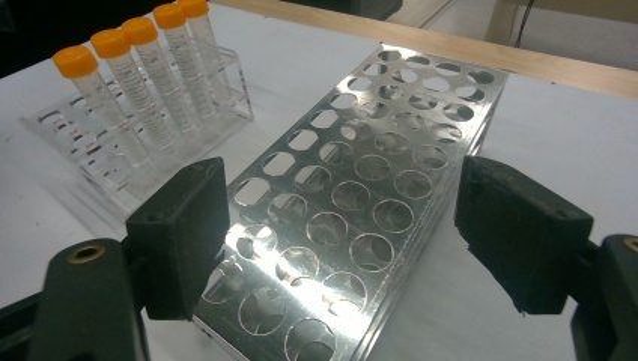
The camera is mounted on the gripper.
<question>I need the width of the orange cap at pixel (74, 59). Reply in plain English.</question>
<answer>The physical width of the orange cap at pixel (74, 59) comes out to 2.0 cm.</answer>
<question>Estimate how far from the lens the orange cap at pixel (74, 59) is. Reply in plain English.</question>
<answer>Looking through the camera, the orange cap at pixel (74, 59) is about 19.3 cm away.</answer>
